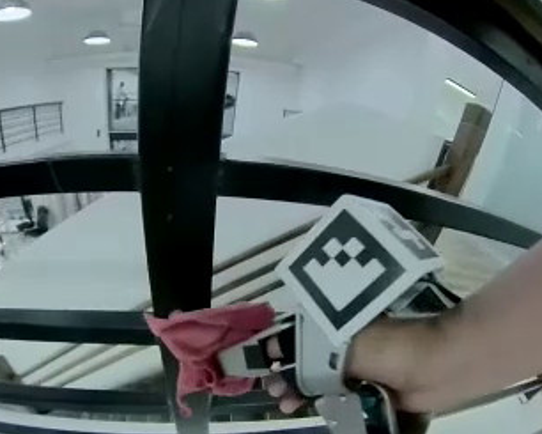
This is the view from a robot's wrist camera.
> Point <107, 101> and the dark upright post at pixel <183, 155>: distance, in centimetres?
around 862.4 centimetres
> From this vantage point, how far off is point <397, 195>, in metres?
around 0.256 metres
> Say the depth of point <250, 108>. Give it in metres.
around 7.609 metres
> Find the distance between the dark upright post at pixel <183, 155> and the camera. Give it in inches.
around 8.3 inches
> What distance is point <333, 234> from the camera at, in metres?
around 0.158 metres
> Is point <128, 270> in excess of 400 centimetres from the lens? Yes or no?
no
